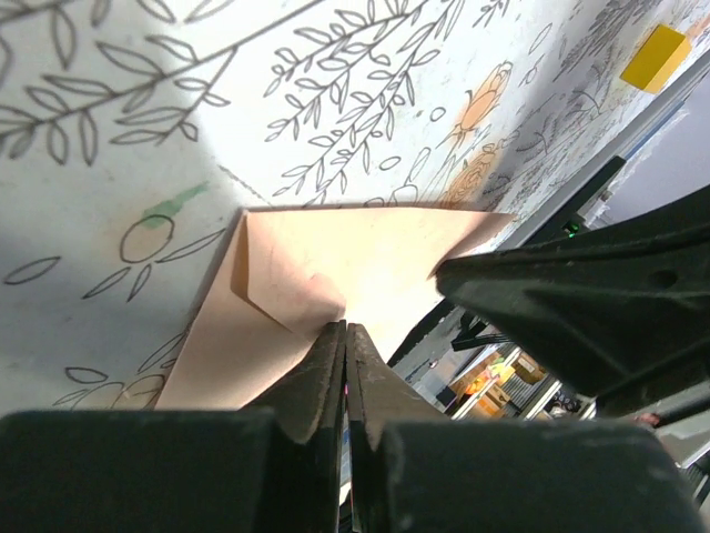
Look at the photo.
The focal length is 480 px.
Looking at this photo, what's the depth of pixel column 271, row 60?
Pixel column 271, row 60 sits about 0.061 metres away.
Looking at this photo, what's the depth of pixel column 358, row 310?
Pixel column 358, row 310 sits about 0.157 metres away.
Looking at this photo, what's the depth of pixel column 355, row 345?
Pixel column 355, row 345 sits about 0.119 metres away.
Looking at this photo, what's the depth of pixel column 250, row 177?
Pixel column 250, row 177 sits about 0.073 metres away.
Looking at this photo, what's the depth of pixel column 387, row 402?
Pixel column 387, row 402 sits about 0.084 metres away.
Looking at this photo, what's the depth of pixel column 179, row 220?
Pixel column 179, row 220 sits about 0.068 metres away.
